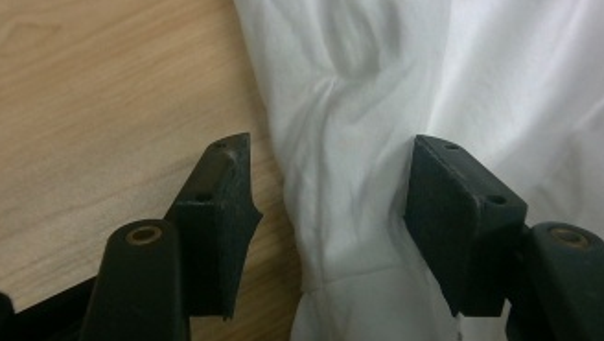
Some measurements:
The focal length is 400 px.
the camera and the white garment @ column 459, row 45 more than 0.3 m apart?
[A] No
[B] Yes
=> A
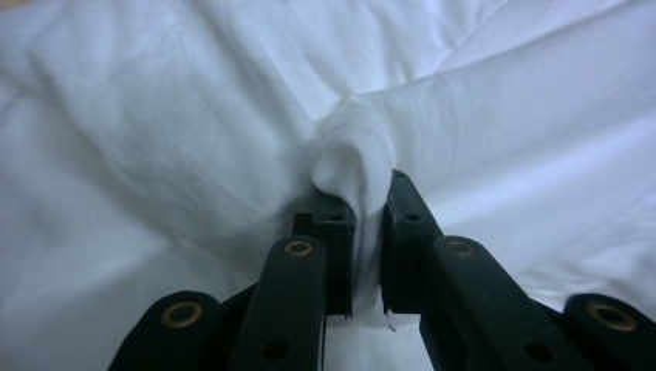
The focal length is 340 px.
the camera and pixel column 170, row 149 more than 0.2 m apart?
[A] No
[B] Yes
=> A
